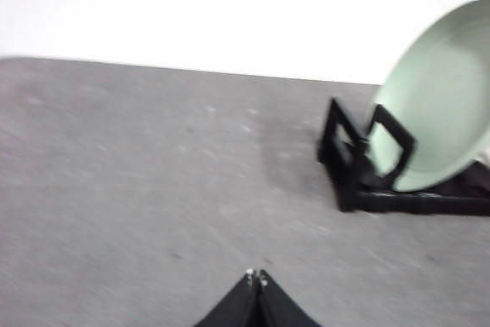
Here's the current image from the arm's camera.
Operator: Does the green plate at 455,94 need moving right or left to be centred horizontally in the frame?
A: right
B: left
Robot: B: left
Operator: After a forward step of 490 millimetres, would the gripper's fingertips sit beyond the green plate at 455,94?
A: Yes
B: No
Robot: A: Yes
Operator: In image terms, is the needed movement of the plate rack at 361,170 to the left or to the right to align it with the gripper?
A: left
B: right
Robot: A: left
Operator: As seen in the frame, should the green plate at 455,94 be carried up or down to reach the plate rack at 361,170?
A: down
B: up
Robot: A: down
